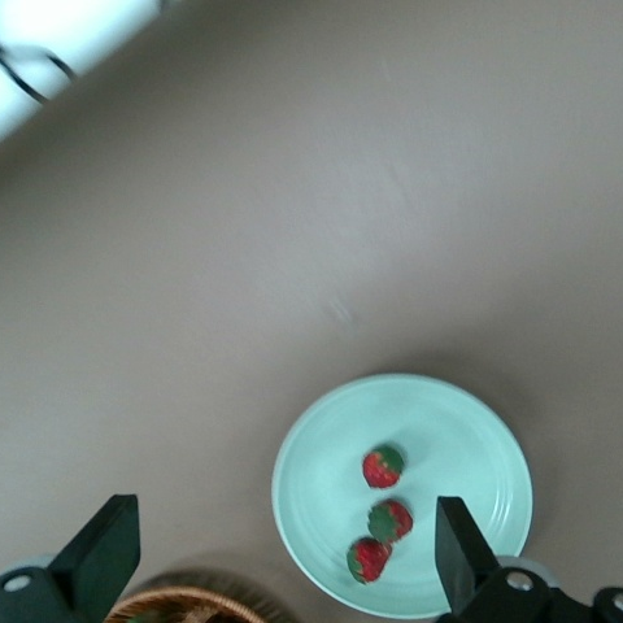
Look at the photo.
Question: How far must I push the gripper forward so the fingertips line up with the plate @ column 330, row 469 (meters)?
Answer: 0.24

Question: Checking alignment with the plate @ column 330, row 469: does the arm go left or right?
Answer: right

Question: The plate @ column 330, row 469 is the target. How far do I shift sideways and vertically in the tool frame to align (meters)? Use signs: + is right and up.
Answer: 0.02, -0.08

